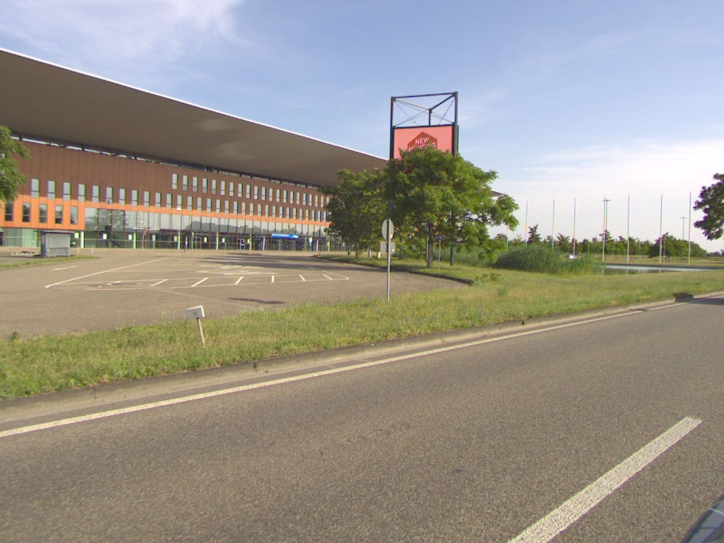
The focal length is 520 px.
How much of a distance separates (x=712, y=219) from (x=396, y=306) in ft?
215

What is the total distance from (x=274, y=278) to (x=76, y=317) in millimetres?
13020

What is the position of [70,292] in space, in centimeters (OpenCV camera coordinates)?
(-897, 65, 1514)

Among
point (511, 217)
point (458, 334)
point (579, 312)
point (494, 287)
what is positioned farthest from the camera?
point (511, 217)

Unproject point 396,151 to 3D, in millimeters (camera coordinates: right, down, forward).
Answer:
(3067, -10591, 47461)

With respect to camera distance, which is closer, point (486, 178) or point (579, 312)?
point (579, 312)

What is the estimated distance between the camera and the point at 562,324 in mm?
11579

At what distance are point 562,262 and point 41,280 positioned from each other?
115 ft

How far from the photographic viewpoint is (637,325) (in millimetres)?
11742

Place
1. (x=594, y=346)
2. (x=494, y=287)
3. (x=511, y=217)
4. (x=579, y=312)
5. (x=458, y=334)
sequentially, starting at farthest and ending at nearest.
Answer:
1. (x=511, y=217)
2. (x=494, y=287)
3. (x=579, y=312)
4. (x=458, y=334)
5. (x=594, y=346)

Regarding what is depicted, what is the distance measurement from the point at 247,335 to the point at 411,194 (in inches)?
1154

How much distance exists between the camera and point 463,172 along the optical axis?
36.2 m

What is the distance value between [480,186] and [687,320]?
25961mm

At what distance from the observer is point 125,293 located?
51.1 feet

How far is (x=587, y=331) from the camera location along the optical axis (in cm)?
1068

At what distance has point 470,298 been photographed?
15.8m

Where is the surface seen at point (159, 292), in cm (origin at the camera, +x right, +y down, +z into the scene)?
(-650, 66, 1608)

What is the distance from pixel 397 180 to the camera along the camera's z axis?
38.9 meters

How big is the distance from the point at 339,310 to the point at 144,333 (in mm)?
5344

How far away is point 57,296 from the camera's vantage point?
14.3m

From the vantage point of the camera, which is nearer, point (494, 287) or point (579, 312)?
point (579, 312)

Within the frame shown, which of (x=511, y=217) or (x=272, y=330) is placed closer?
(x=272, y=330)

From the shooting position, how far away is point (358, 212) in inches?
2517
